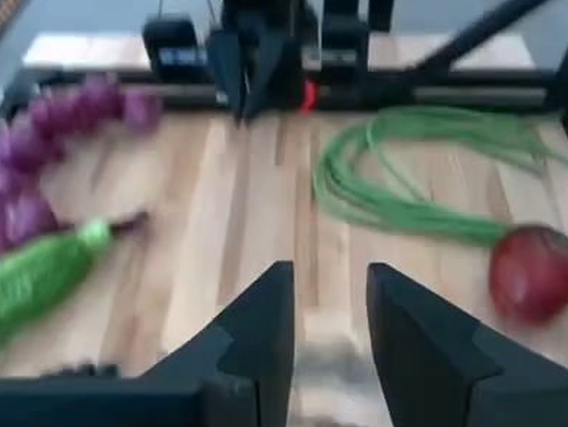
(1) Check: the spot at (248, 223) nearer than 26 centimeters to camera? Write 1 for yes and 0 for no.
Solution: 0
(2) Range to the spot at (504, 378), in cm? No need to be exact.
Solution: ~6 centimeters.
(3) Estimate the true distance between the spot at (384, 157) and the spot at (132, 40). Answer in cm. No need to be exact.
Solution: ~44 centimeters.
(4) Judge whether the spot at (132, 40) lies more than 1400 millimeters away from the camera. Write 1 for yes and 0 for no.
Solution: 0
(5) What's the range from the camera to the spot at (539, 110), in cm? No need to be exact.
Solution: ~59 centimeters.
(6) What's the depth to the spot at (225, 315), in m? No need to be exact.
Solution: ~0.08 meters.
